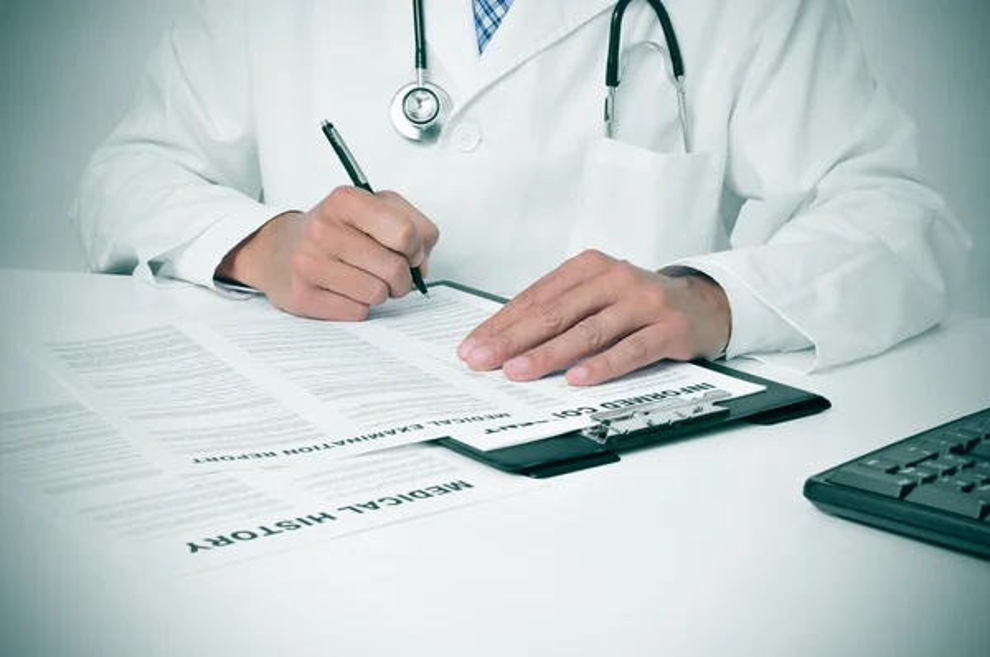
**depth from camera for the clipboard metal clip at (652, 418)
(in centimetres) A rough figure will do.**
Estimated at 89 cm.

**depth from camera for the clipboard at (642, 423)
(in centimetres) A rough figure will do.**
Estimated at 88 cm.

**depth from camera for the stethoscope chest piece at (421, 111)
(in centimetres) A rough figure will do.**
Estimated at 131 cm.

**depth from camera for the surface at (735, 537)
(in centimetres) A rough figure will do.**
Estimated at 77 cm.

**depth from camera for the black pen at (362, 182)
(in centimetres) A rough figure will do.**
Estimated at 118 cm.

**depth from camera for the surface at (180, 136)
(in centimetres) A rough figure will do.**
Estimated at 145 cm.

